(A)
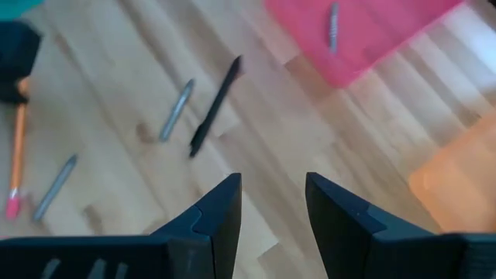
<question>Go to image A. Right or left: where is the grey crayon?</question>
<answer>left</answer>
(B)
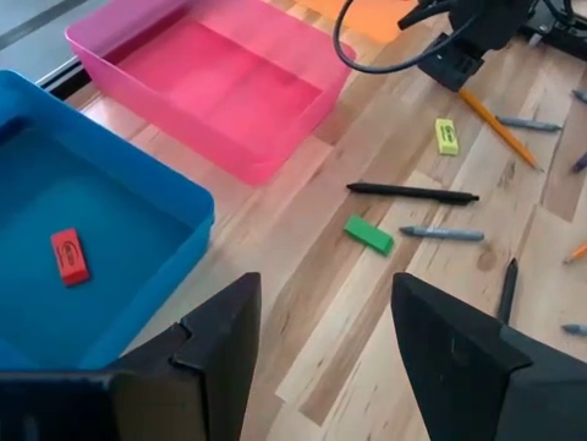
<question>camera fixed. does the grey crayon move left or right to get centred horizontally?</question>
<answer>left</answer>
